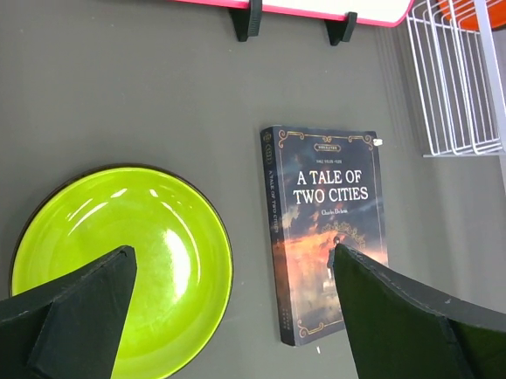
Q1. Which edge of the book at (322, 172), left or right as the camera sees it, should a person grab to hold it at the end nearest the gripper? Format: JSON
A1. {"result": "left"}

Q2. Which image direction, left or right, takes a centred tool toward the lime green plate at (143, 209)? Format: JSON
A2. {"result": "left"}

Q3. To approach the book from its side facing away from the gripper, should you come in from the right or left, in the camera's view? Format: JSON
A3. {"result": "right"}

